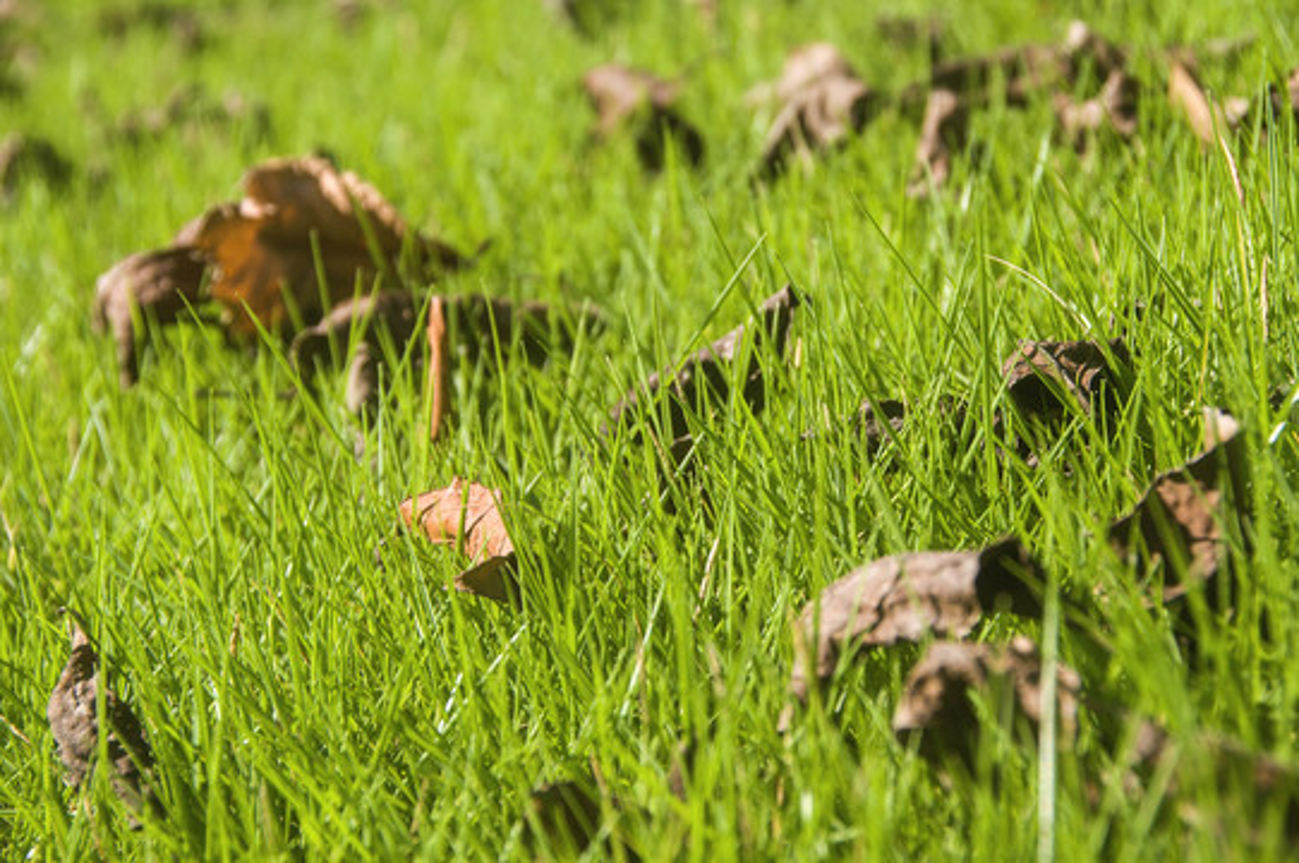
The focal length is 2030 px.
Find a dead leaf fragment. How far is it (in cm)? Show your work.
Position in the image: (293, 240)
Opposite edges: (180, 240), (454, 250)
Size in pixels = sqrt((454 - 180)^2 + (250 - 240)^2) = 274 px
Real size ≈ 8.5 cm
Depth = focal length * real size / size in pixels = 2030 * 8.5 / 274 = 63.0 cm
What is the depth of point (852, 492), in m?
0.432
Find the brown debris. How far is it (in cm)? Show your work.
Position in the image: (909, 605)
Opposite edges: (794, 641), (1036, 562)
Size in pixels = sqrt((1036 - 794)^2 + (641 - 562)^2) = 255 px
Real size ≈ 5.0 cm
Depth = focal length * real size / size in pixels = 2030 * 5.0 / 255 = 39.8 cm
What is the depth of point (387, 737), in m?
0.416
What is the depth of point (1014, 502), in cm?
43.7
